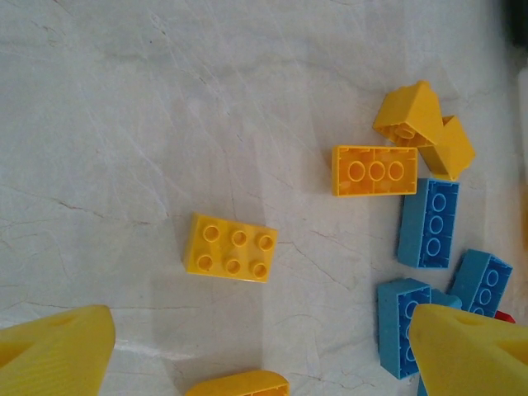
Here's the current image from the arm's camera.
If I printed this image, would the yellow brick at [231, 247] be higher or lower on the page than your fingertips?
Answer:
Higher
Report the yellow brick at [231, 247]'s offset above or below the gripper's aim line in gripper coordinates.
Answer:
Down 0.032 m
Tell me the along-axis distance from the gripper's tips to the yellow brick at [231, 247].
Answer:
0.083 m
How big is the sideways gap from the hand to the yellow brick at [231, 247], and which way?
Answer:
Left 0.016 m
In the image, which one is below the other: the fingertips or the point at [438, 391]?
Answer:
The point at [438, 391]
